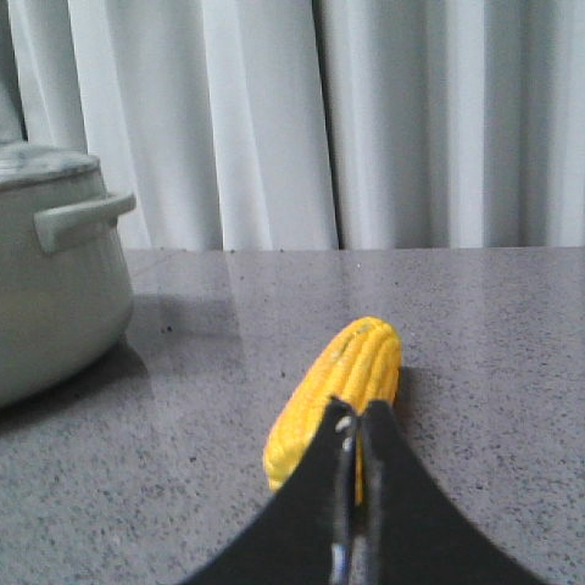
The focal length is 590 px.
1. Measuring x from the photo's centre, increasing to the right, is the pot at (48, 293)'s horizontal error positive or negative?
[A] negative [B] positive
[A]
2. To push the pot at (48, 293) off the nearer of the photo's left and right edges, which side of it do I poke, right or left?
[A] right [B] left
[A]
